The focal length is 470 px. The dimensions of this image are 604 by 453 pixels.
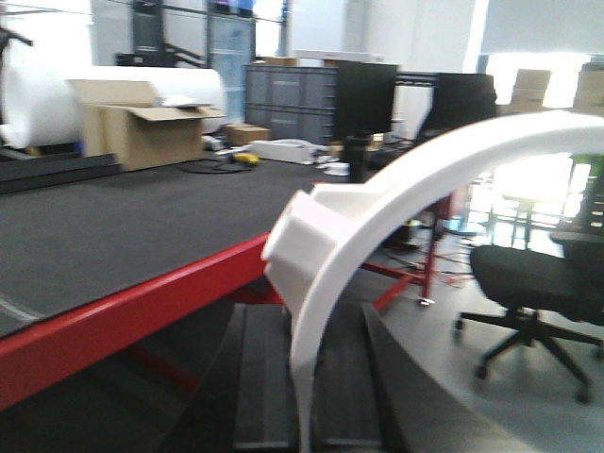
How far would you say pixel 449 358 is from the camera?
6.325ft

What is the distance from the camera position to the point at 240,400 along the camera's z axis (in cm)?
8.4

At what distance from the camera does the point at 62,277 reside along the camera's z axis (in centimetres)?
91.6

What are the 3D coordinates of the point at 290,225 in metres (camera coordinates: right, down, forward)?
(-0.003, 0.002, 0.097)

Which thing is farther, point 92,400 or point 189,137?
point 189,137

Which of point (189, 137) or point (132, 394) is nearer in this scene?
point (132, 394)

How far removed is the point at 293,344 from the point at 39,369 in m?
0.78

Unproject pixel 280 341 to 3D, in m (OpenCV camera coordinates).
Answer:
(-0.005, 0.028, 0.100)

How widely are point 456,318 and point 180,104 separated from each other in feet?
5.25

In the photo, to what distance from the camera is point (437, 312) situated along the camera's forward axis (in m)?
2.29

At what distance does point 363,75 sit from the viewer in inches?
72.53

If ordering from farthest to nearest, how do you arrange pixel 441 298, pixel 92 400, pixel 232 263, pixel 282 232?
pixel 441 298, pixel 92 400, pixel 232 263, pixel 282 232

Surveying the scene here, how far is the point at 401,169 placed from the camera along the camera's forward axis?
0.339 ft

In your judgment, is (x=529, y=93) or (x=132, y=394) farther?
(x=529, y=93)

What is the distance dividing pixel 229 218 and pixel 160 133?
0.78 m

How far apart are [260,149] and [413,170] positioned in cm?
210.8

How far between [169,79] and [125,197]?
2.825 ft

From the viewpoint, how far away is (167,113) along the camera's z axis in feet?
6.00

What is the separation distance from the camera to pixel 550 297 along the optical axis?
170.2 cm

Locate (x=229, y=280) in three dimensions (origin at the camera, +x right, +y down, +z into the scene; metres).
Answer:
(-0.170, 0.157, 1.086)

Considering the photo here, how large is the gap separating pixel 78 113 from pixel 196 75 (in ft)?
2.04

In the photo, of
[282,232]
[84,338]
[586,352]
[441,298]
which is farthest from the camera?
[441,298]

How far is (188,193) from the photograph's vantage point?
5.136 feet
